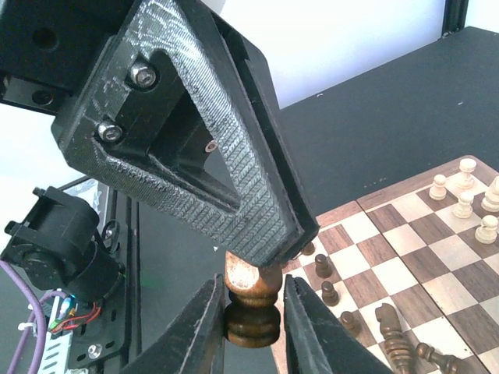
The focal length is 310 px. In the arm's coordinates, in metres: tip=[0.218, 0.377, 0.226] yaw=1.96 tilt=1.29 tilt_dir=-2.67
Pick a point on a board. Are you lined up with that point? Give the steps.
Board: pixel (398, 248)
Spot straight below the gripper: (255, 294)
Offset right in the image ≈ 0.091 m
Offset up in the image ≈ 0.130 m
Image right, in the arm's axes = (cos(yaw), sin(yaw)) = (cos(1.96), sin(1.96)) = (-0.379, 0.925)
Image up, in the arm's axes = (-sin(yaw), cos(yaw)) = (-0.925, -0.379)
Move = offset right * image right + offset up * image up = 0.091 * (-0.379, 0.925) + 0.130 * (-0.925, -0.379) = (-0.155, 0.035) m
New position = tip + move = (0.218, 0.377) + (-0.155, 0.035) = (0.063, 0.412) m
Distance to move = sqrt((-0.155)^2 + 0.035^2) = 0.159 m
Lined up (within 0.02 m)? 0.159 >= 0.02, so no
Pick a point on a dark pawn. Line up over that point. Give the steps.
Dark pawn: pixel (330, 294)
Spot straight below the gripper: (255, 294)
Offset right in the image ≈ 0.019 m
Offset up in the image ≈ 0.086 m
Image right, in the arm's axes = (cos(yaw), sin(yaw)) = (cos(1.96), sin(1.96)) = (-0.379, 0.925)
Image up, in the arm's axes = (-sin(yaw), cos(yaw)) = (-0.925, -0.379)
Move = offset right * image right + offset up * image up = 0.019 * (-0.379, 0.925) + 0.086 * (-0.925, -0.379) = (-0.087, -0.015) m
New position = tip + move = (0.218, 0.377) + (-0.087, -0.015) = (0.131, 0.362) m
Distance to move = sqrt((-0.087)^2 + (-0.015)^2) = 0.088 m
Already lined up (within 0.02 m)? 0.088 >= 0.02, so no
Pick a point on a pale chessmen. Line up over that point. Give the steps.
Pale chessmen: pixel (486, 234)
Spot straight below the gripper: (255, 294)
Offset right in the image ≈ 0.163 m
Offset up in the image ≈ 0.124 m
Image right, in the arm's axes = (cos(yaw), sin(yaw)) = (cos(1.96), sin(1.96)) = (-0.379, 0.925)
Image up, in the arm's axes = (-sin(yaw), cos(yaw)) = (-0.925, -0.379)
Move = offset right * image right + offset up * image up = 0.163 * (-0.379, 0.925) + 0.124 * (-0.925, -0.379) = (-0.176, 0.104) m
New position = tip + move = (0.218, 0.377) + (-0.176, 0.104) = (0.042, 0.481) m
Distance to move = sqrt((-0.176)^2 + 0.104^2) = 0.204 m
Already lined up (within 0.02 m)? 0.204 >= 0.02, so no
